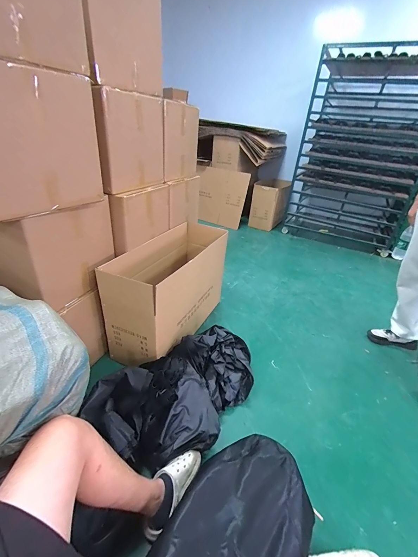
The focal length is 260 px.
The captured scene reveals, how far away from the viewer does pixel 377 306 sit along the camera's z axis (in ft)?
6.117

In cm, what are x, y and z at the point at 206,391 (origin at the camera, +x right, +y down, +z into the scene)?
(-0.9, 45.9, 107.3)

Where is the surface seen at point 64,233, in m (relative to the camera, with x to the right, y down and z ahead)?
(-0.594, -0.188, 1.078)

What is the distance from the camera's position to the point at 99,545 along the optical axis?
2.349ft

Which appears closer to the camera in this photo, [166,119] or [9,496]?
[9,496]

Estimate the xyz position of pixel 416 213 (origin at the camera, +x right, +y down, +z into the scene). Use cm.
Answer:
(106.6, -33.8, 131.8)

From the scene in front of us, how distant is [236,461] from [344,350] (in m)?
1.042

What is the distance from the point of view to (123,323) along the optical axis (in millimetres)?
1199

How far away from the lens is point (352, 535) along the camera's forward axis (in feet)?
2.747

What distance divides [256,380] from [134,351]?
60.8 cm

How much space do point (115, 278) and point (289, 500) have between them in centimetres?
90.3

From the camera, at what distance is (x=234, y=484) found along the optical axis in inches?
27.53

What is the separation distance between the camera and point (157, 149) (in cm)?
132.6

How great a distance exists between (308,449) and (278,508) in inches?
18.53

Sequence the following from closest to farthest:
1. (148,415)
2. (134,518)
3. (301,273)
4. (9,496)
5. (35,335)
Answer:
1. (9,496)
2. (35,335)
3. (134,518)
4. (148,415)
5. (301,273)

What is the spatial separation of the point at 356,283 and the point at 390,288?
0.441 metres

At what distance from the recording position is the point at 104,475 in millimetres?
657

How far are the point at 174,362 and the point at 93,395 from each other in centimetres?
31.8

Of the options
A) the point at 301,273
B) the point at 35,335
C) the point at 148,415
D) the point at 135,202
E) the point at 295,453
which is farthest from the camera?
the point at 301,273

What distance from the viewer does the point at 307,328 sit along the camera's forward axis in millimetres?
1677

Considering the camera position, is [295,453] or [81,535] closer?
[81,535]

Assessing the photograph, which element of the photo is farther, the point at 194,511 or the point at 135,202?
the point at 135,202

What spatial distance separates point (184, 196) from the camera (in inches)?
61.89
